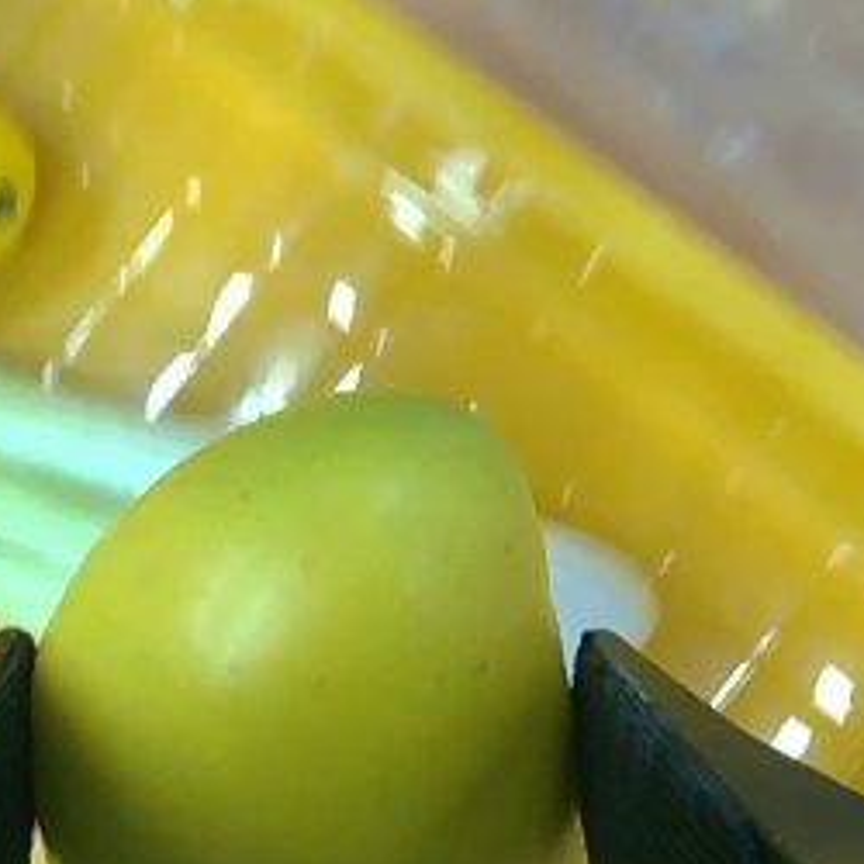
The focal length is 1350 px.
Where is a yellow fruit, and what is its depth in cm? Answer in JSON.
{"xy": [305, 692], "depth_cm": 11.7}
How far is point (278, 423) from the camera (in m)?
0.130
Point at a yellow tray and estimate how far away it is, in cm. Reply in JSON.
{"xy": [288, 202], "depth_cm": 30.7}
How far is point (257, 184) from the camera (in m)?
0.309
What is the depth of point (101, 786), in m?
0.127
